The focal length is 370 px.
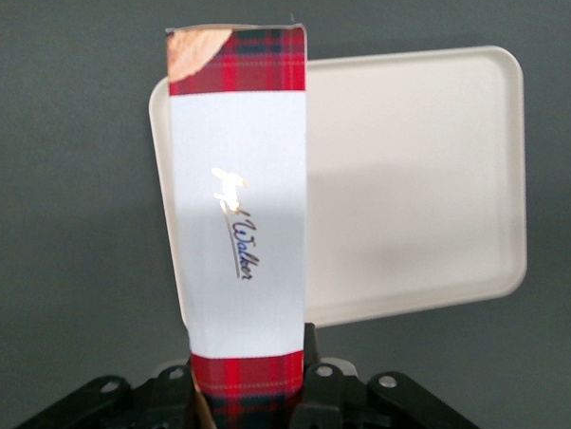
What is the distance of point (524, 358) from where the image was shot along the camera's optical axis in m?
0.45

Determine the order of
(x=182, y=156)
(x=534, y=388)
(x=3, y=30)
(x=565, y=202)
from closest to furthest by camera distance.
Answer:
(x=182, y=156)
(x=3, y=30)
(x=565, y=202)
(x=534, y=388)

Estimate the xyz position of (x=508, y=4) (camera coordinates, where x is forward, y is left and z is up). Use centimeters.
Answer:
(39.2, -23.6, 22.2)

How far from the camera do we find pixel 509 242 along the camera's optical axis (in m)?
0.43

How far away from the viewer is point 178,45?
0.10m

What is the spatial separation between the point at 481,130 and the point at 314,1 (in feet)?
0.74

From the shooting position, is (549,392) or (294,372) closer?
(294,372)

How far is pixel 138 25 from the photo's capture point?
1.142 ft

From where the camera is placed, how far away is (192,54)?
0.10 m

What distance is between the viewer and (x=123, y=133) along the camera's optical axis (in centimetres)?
35.8

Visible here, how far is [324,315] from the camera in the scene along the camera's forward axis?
40.7cm

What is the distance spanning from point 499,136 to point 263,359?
0.41m

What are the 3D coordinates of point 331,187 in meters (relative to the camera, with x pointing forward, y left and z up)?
(0.392, -0.049, 0.029)

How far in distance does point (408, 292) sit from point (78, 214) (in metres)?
0.36

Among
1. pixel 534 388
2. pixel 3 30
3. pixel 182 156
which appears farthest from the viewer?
pixel 534 388

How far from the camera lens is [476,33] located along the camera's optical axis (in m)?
0.39

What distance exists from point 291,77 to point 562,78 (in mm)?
446

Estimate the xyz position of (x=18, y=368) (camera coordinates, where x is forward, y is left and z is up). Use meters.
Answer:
(0.366, 0.270, -0.156)

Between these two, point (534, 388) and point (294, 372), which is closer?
point (294, 372)

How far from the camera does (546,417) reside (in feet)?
1.52

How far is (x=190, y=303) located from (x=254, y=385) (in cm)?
3.0

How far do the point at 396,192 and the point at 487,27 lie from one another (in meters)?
0.20
